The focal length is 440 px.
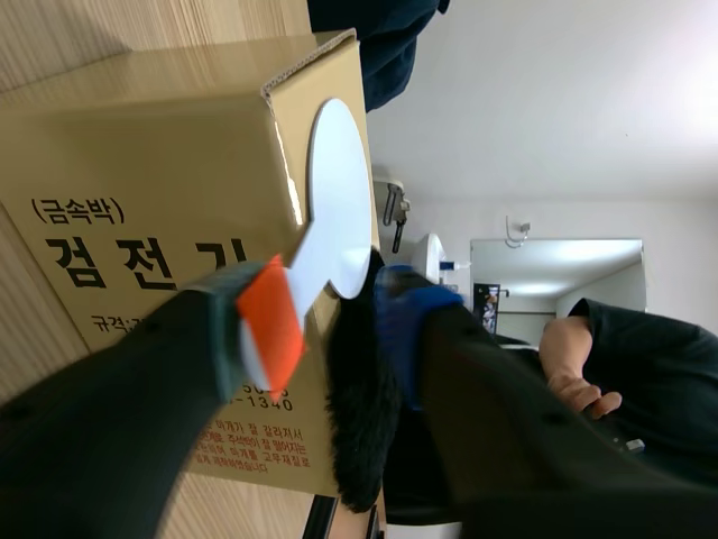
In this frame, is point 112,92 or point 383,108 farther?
point 383,108

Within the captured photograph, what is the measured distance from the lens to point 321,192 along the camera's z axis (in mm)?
134

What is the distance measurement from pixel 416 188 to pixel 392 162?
309 millimetres

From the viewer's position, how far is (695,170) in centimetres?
183.0

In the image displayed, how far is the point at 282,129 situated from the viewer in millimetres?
109

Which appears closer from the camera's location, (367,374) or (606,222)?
(367,374)

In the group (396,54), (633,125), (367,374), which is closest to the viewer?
(367,374)

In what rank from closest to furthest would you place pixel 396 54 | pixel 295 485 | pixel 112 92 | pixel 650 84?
1. pixel 112 92
2. pixel 295 485
3. pixel 396 54
4. pixel 650 84

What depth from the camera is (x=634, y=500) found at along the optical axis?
4.5 centimetres

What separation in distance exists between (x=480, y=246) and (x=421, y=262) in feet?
1.708

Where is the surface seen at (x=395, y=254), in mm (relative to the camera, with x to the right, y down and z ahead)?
(171, -73, 2569)

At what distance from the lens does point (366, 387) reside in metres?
0.162

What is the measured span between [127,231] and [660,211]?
260.6cm

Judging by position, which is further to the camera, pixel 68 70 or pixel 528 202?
pixel 528 202

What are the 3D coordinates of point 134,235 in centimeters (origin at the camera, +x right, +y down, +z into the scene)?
(-7.1, -1.0, 13.3)

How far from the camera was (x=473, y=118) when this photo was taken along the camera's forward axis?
1634 mm

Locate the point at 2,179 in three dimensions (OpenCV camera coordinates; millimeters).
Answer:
(-111, -27, 133)

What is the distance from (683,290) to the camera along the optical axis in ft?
7.052

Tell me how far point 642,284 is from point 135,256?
101.86 inches

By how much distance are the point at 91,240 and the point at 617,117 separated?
69.88 inches

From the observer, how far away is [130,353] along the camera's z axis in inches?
2.68

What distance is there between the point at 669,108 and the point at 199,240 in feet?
5.823

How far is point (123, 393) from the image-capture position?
62 millimetres
